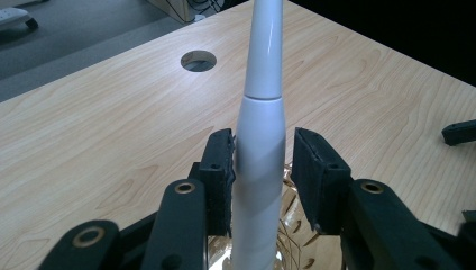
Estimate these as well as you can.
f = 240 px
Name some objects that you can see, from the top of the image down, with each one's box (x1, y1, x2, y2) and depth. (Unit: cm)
- black plastic part: [25, 18, 38, 30]; 137.2 cm
- black plastic part: [291, 128, 353, 235]; 9.1 cm
- black plastic part: [189, 128, 235, 236]; 9.1 cm
- black plastic part: [140, 179, 208, 270]; 6.5 cm
- black plastic part: [342, 179, 459, 270]; 6.4 cm
- black plastic part: [38, 220, 121, 270]; 6.6 cm

